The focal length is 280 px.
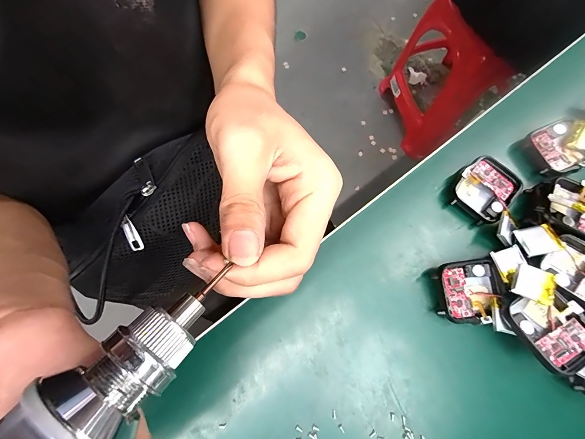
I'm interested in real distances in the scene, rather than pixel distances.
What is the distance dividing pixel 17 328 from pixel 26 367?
0.016 metres

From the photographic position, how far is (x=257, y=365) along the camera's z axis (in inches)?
7.14

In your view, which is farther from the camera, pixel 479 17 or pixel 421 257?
pixel 479 17

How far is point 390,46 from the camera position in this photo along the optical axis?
1.074m

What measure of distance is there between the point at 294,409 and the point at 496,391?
0.410 feet

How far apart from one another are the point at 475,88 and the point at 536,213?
63.8 cm

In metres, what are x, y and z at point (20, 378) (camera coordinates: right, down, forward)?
(-0.090, 0.052, 0.093)

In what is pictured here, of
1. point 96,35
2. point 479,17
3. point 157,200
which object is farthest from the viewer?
point 479,17

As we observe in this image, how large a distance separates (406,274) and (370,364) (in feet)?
0.209

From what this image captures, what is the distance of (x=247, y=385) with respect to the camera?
17.9 cm

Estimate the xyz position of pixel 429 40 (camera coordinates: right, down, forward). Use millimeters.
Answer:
(497, -648, 1027)

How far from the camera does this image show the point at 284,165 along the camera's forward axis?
0.136 meters

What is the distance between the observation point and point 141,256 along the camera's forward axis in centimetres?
26.8

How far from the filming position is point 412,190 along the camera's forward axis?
21.1cm

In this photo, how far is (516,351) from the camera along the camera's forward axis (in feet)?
0.576

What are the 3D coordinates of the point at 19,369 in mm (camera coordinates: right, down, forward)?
(-91, 50, 94)

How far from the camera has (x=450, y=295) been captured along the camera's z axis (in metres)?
0.181

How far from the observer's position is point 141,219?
0.253 m

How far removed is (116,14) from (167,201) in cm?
13.7

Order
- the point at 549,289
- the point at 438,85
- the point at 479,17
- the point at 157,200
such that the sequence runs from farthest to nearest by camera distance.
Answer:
the point at 438,85, the point at 479,17, the point at 157,200, the point at 549,289

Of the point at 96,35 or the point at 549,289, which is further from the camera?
the point at 96,35

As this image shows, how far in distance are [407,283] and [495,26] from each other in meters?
0.560

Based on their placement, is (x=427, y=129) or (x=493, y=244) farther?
(x=427, y=129)
